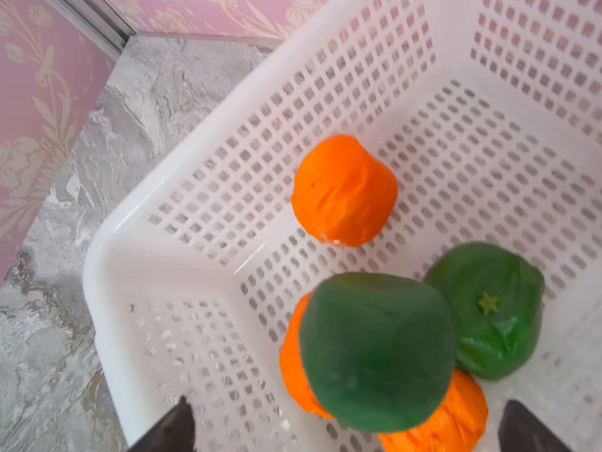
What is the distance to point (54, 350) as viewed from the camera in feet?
1.25

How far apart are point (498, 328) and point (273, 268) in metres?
0.18

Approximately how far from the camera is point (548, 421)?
7.91 inches

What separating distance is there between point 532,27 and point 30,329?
52.0cm

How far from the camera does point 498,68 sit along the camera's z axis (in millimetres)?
253

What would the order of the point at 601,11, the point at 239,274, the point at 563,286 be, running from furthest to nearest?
1. the point at 239,274
2. the point at 563,286
3. the point at 601,11

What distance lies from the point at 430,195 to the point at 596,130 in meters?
0.12

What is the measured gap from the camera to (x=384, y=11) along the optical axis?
0.768 feet

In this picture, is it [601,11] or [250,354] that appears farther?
[250,354]

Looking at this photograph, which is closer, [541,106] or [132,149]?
[541,106]

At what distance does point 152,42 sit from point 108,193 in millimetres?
197

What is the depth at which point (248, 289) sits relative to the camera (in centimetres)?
30.6

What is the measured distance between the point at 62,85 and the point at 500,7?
53.6cm

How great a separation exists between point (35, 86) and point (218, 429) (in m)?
0.48

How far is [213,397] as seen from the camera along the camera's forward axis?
0.23 metres

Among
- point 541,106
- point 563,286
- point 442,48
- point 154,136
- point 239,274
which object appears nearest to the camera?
point 563,286

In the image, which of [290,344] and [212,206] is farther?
[212,206]

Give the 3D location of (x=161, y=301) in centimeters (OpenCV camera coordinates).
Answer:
(-9.2, 4.8, 25.2)

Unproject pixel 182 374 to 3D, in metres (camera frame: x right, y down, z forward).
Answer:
(-0.072, 0.086, 0.231)

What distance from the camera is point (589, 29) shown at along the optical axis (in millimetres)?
191

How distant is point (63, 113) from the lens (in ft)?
1.71

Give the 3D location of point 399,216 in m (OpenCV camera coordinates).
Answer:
(0.081, -0.008, 0.276)

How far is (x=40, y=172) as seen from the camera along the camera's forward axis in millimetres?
513
